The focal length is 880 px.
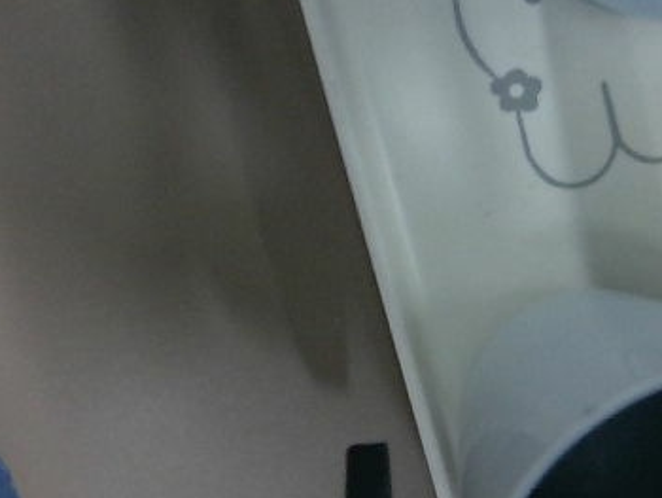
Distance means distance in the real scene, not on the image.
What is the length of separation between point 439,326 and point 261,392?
0.042 meters

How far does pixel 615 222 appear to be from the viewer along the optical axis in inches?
7.45

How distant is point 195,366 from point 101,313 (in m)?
0.023

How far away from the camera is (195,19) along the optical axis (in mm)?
182

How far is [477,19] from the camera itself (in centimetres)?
18.1

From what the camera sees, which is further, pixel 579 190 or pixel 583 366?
pixel 579 190

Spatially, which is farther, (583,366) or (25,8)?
(25,8)

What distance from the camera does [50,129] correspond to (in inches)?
7.33

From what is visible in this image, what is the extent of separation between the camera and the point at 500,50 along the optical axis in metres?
0.182

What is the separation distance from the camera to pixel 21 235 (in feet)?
0.624

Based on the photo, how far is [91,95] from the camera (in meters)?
0.185

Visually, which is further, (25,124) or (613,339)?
(25,124)

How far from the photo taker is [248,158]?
18.7 centimetres

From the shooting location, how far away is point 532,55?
18.3cm

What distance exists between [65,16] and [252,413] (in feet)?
0.309

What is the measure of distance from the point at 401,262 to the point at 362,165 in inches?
0.90

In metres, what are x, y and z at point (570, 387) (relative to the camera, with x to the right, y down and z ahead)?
(0.040, 0.023, 0.146)

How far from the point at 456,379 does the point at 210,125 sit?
0.077m

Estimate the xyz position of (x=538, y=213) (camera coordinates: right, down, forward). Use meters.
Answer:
(0.045, -0.008, 0.189)

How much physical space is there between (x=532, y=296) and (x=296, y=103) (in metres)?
0.067

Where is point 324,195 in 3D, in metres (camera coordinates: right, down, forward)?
(-0.001, -0.011, 0.189)
